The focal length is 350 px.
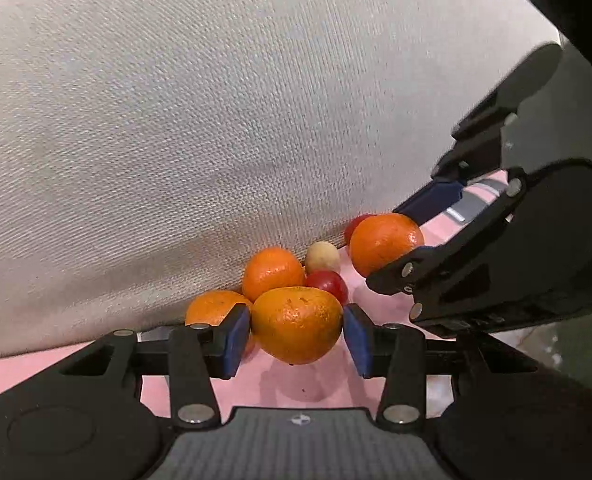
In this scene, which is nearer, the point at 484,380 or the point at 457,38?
the point at 484,380

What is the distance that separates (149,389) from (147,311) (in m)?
0.064

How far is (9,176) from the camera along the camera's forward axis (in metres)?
0.160

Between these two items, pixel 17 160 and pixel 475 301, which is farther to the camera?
pixel 17 160

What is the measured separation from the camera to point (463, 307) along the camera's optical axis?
9.1 centimetres

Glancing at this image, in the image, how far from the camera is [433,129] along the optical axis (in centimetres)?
26.4

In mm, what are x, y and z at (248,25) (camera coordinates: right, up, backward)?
(-30, 132, -187)

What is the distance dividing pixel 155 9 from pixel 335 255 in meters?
0.198

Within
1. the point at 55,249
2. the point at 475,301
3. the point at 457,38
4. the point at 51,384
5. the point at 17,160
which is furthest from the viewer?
the point at 457,38

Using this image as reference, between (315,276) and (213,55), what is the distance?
150 millimetres

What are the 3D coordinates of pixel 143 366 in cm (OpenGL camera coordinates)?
(-4.2, -3.5, -8.7)

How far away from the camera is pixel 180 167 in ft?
0.663

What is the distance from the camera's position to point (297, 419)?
62 millimetres

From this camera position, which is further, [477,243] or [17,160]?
[17,160]

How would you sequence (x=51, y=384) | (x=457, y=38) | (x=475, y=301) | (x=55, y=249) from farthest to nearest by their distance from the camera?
(x=457, y=38), (x=55, y=249), (x=475, y=301), (x=51, y=384)

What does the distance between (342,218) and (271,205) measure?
2.30 inches

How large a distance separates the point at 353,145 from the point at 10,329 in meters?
0.293

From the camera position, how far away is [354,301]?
22.0 centimetres

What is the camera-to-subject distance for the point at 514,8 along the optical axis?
26.1 centimetres

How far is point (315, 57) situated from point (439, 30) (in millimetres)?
121

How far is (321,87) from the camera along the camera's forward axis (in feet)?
0.714

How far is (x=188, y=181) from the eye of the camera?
20.7cm

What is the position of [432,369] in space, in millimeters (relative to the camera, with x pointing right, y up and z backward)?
(37, -36, -87)
